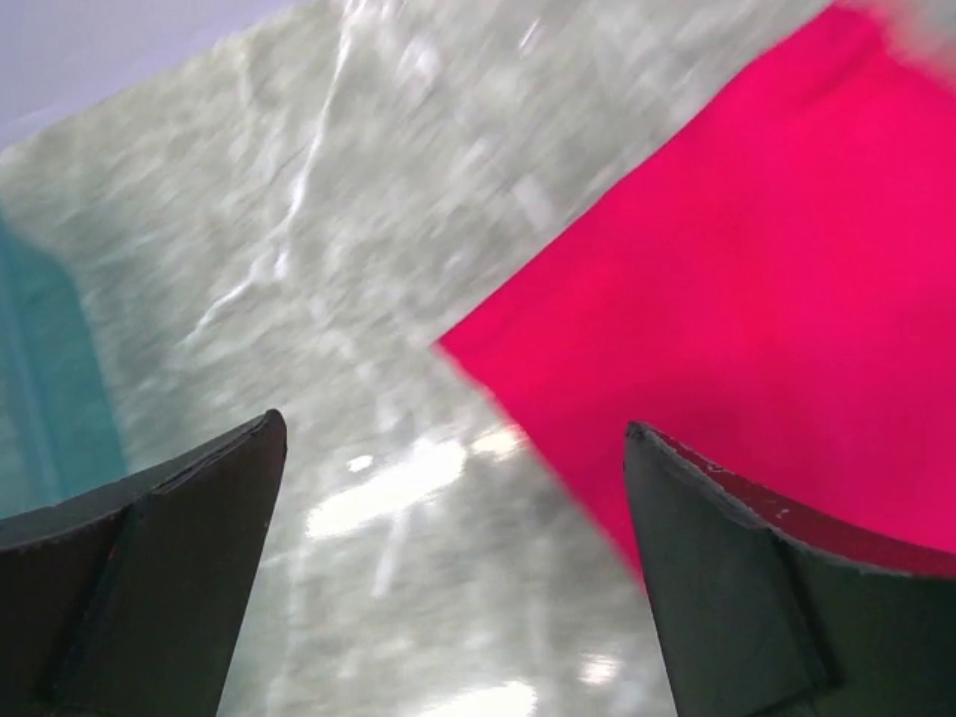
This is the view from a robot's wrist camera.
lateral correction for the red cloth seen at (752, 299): right
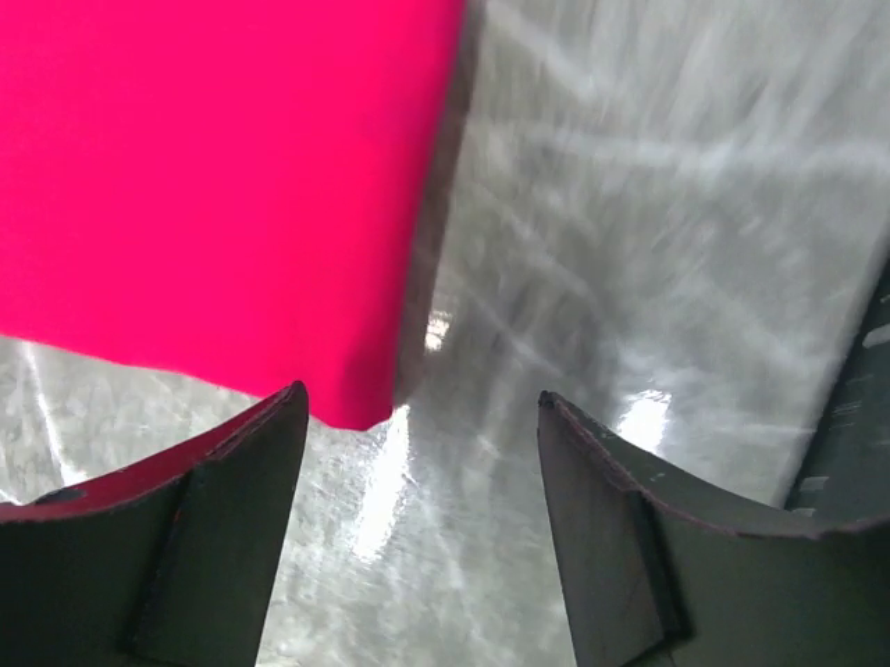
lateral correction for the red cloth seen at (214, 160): left
